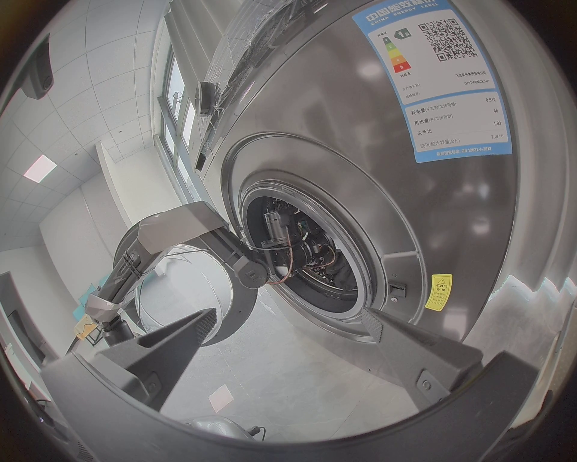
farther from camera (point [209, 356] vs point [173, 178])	point [173, 178]
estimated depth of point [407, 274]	0.13 meters
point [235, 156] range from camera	0.24 meters
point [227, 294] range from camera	0.41 meters
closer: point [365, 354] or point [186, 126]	point [365, 354]
